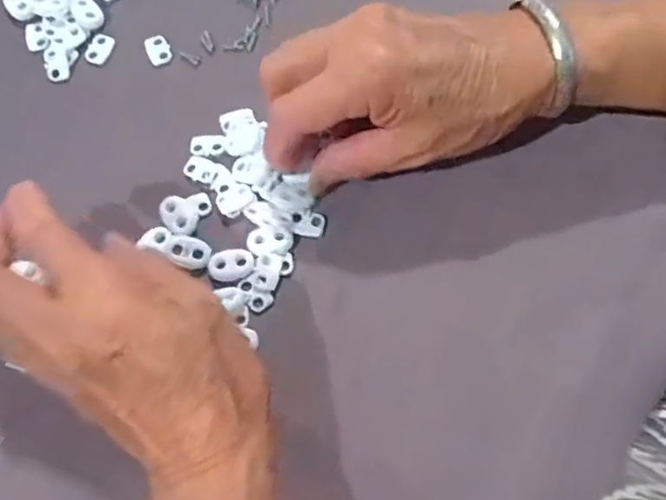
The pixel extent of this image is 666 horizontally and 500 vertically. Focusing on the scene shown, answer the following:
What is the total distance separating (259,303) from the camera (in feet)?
0.95

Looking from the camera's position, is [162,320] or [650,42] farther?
[650,42]

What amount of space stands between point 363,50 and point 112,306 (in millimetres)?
141

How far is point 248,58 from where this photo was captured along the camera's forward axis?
1.089 feet

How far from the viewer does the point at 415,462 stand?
27.0cm

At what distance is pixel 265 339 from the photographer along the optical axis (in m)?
0.33

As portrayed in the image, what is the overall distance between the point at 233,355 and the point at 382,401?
0.258 feet

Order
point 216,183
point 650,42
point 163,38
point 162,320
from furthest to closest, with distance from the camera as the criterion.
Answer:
point 163,38 → point 216,183 → point 650,42 → point 162,320

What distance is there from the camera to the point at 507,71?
0.815 ft

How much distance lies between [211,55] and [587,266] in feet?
0.75

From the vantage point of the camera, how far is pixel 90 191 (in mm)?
311

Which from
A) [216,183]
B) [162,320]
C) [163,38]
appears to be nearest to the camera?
[162,320]

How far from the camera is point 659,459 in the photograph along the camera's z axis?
0.27 meters

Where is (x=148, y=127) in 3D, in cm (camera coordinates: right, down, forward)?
(-10.0, -6.7, 32.3)

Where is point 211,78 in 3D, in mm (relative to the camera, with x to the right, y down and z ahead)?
(-67, -95, 329)

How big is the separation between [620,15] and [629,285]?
4.79 inches

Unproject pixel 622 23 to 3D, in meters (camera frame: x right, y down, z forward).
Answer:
(0.125, -0.097, 0.255)

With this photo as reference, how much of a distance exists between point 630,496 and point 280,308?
195mm

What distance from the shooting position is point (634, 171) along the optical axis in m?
0.32

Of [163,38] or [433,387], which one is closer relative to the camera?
[433,387]

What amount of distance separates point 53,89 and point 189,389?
20.7 centimetres

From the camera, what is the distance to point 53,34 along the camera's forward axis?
1.113ft

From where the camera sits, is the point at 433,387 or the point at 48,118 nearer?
the point at 433,387
